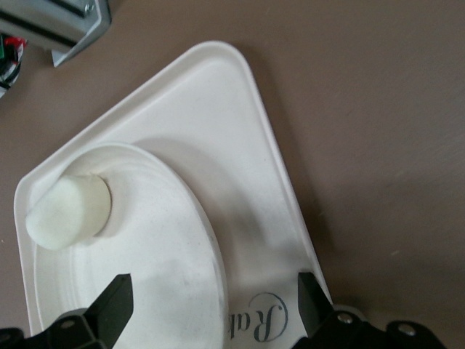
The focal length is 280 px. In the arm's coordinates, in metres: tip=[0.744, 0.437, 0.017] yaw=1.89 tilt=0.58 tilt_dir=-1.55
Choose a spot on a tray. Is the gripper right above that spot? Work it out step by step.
Tray: pixel (197, 115)
Spot straight below the gripper: (235, 268)
Gap right in the image ≈ -0.028 m
Gap up in the image ≈ 0.104 m
Image right, in the arm's axes = (cos(yaw), sin(yaw)) = (cos(1.89), sin(1.89)) = (-0.314, 0.949)
Image up, in the arm's axes = (-sin(yaw), cos(yaw)) = (-0.949, -0.314)
Move = gap right × image right + gap up × image up = -0.028 × (-0.314, 0.949) + 0.104 × (-0.949, -0.314) = (-0.090, -0.059) m
Target = tip + move = (0.744, 0.437) + (-0.090, -0.059) = (0.654, 0.378) m
Length of the move = √((-0.090)² + (-0.059)²) = 0.108 m
Lined up (within 0.02 m)? 0.108 ≥ 0.02, so no
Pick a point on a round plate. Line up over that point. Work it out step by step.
Round plate: pixel (157, 236)
Spot straight below the gripper: (235, 268)
Gap right in the image ≈ -0.062 m
Gap up in the image ≈ 0.017 m
Image right, in the arm's axes = (cos(yaw), sin(yaw)) = (cos(1.89), sin(1.89)) = (-0.314, 0.949)
Image up, in the arm's axes = (-sin(yaw), cos(yaw)) = (-0.949, -0.314)
Move = gap right × image right + gap up × image up = -0.062 × (-0.314, 0.949) + 0.017 × (-0.949, -0.314) = (0.003, -0.064) m
Target = tip + move = (0.744, 0.437) + (0.003, -0.064) = (0.747, 0.373) m
Length of the move = √(0.003² + (-0.064)²) = 0.064 m
Lined up before moving (within 0.02 m)? 0.064 ≥ 0.02, so no
